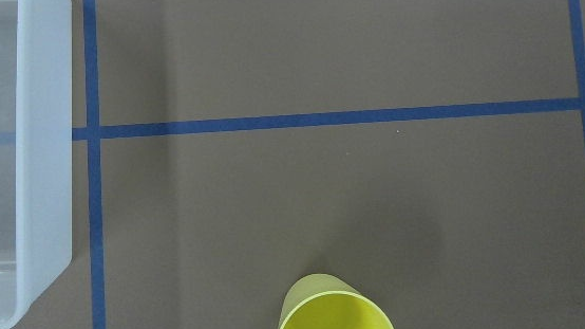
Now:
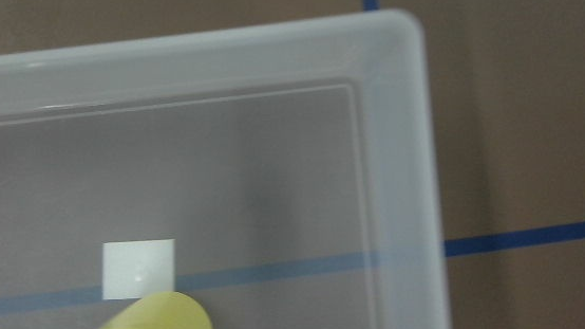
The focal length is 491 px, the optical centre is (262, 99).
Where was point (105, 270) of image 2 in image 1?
out of view
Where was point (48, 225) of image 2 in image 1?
out of view
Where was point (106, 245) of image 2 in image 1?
out of view
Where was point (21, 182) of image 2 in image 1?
out of view
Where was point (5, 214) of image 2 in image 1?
out of view
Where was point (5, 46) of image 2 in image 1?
out of view
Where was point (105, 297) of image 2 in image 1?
out of view
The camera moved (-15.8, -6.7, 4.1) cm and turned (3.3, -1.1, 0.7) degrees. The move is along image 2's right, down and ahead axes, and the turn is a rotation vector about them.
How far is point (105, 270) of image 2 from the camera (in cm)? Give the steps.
Match in image 1: out of view, so can't triangulate
Depth ≈ 34.5 cm
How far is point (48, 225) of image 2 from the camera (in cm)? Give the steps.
Match in image 1: out of view, so can't triangulate
Depth ≈ 34.9 cm
